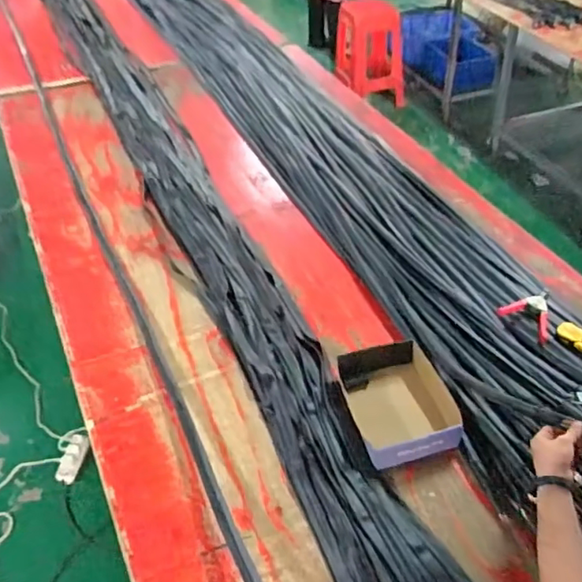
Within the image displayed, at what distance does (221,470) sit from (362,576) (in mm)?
334

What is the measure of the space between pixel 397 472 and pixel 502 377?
11.15 inches

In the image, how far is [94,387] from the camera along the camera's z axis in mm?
1229

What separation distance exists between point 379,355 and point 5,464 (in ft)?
4.796

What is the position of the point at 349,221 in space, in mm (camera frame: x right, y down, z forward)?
(172, -188, 1624)

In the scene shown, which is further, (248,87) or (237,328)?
(248,87)

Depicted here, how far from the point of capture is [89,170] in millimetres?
1941

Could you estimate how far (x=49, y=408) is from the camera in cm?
207.5

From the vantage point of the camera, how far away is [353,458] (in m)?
1.005

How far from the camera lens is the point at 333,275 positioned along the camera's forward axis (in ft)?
4.921

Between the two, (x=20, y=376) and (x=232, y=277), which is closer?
(x=232, y=277)

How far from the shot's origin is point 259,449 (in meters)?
1.067

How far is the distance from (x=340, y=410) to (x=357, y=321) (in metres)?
0.310

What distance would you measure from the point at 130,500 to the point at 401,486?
0.491 meters

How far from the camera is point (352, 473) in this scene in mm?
985

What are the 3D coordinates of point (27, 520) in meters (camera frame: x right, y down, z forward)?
(-0.816, 0.727, 1.799)

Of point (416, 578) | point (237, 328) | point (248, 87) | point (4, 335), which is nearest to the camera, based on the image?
point (416, 578)

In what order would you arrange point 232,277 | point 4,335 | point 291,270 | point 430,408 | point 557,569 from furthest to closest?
1. point 4,335
2. point 291,270
3. point 232,277
4. point 430,408
5. point 557,569

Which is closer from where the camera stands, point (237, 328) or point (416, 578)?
point (416, 578)

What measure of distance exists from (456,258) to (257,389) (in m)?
0.606

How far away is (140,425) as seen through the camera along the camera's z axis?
3.732 ft

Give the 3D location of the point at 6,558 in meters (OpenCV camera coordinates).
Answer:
(-0.852, 0.815, 1.726)

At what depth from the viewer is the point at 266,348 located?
1.239 metres
